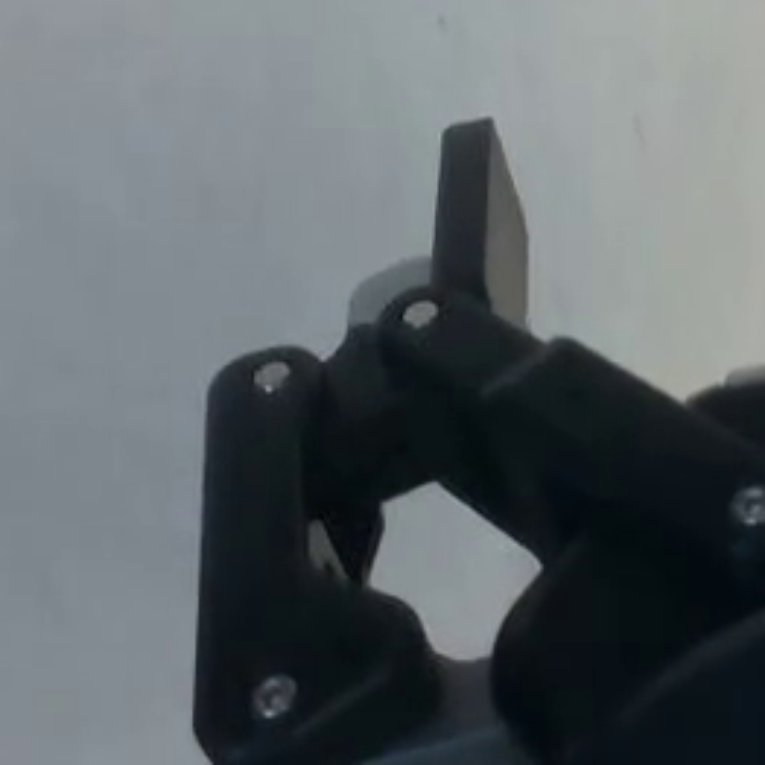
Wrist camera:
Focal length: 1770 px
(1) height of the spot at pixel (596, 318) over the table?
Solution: Its height is 0 millimeters.
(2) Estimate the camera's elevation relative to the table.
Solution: The camera is at 405 millimeters.
